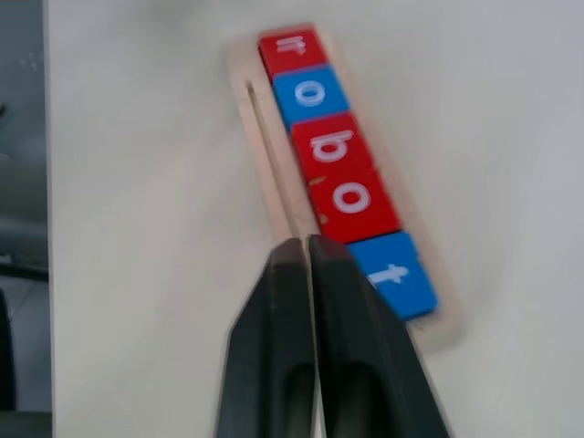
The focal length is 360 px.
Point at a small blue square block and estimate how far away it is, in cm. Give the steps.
Pixel: (308, 93)
Edge pixels: (278, 104), (338, 83)
Apparent span = sqrt((338 - 278)^2 + (104 - 83)^2) = 64 px
Actual span: about 2.9 cm
Distance = focal length * actual span / apparent span = 360 * 2.9 / 64 = 16.3 cm
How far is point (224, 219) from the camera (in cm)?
15.3
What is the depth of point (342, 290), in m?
0.069
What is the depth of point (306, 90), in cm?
15.9
